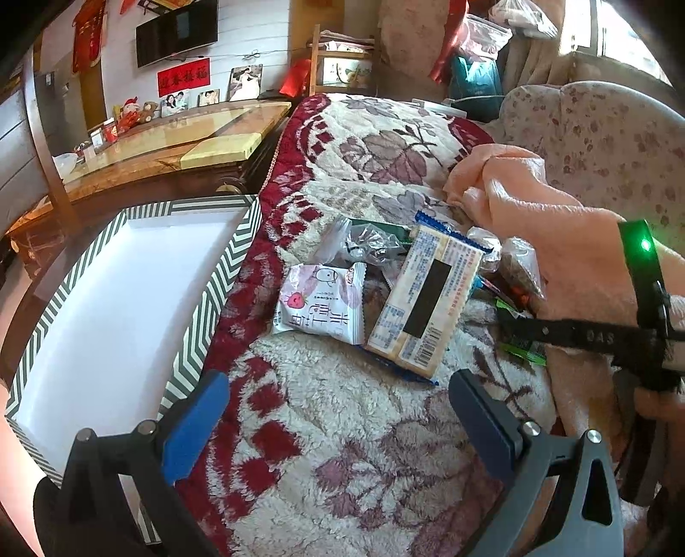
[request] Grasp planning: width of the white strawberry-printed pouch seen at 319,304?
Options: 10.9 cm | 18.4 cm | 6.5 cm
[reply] 6.5 cm
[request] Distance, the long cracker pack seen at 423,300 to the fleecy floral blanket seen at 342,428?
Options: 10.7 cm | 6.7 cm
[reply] 10.7 cm
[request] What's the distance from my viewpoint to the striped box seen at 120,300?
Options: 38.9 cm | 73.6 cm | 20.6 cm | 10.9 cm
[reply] 20.6 cm
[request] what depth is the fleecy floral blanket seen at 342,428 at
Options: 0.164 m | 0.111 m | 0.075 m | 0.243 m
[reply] 0.164 m
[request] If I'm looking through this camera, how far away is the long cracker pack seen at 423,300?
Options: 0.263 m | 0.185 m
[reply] 0.185 m
